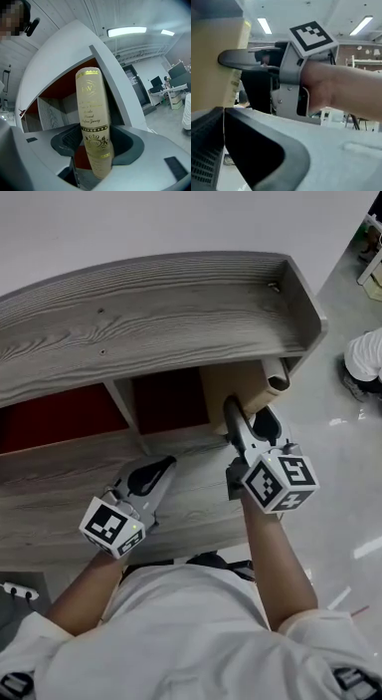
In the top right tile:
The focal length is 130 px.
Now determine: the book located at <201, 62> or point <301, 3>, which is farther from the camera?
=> Point <301, 3>.
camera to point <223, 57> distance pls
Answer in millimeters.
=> About 203 mm.
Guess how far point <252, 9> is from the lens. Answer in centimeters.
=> About 297.9 cm.
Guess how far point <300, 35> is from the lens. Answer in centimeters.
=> About 20.6 cm.
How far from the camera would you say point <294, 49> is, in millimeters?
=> About 197 mm.
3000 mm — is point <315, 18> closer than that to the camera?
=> Nope.
